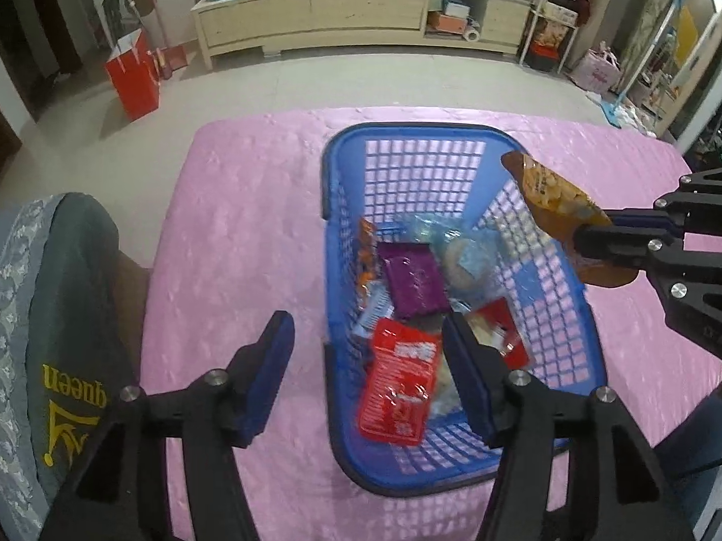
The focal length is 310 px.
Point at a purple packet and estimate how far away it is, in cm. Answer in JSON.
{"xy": [415, 282], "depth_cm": 26.6}
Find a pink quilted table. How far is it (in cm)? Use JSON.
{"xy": [240, 219], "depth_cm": 35.8}
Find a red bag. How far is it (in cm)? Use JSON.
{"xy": [133, 79], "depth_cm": 100.1}
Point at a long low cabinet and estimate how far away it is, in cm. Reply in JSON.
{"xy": [362, 16], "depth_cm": 125.4}
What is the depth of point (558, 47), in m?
1.368
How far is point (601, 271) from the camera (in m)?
0.134
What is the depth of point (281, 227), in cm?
35.5
